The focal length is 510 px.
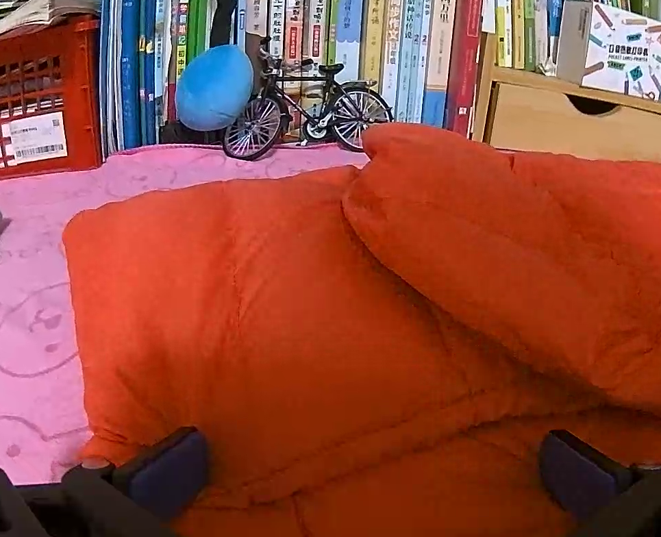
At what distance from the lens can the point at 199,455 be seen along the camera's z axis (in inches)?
4.82

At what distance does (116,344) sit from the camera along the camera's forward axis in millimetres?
145

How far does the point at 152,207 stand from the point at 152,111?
0.28 m

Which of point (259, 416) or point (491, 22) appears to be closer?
point (259, 416)

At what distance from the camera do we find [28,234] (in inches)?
12.01

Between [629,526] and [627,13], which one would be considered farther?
[627,13]

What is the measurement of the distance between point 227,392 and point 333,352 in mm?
31

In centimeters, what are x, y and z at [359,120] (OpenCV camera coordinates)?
(2.5, -14.1, 47.2)

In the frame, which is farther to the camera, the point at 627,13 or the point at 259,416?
the point at 627,13

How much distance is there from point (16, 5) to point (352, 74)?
32.9cm

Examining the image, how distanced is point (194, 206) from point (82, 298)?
55 mm

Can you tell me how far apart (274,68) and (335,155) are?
0.339 feet

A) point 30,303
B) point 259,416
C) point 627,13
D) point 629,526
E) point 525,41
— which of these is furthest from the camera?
point 525,41

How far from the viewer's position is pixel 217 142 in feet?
1.48

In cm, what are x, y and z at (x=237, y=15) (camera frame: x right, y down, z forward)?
(-9.0, -23.6, 43.0)

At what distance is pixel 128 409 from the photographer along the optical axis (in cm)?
13.5

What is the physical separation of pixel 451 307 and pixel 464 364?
1.6 centimetres

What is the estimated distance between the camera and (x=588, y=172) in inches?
9.13

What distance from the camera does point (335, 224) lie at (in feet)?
0.58

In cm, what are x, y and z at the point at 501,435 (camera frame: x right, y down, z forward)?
(4.8, 4.7, 13.3)

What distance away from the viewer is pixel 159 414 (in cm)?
13.5

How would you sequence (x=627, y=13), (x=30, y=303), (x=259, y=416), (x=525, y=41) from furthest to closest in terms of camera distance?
(x=525, y=41), (x=627, y=13), (x=30, y=303), (x=259, y=416)

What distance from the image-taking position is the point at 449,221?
15.6 centimetres
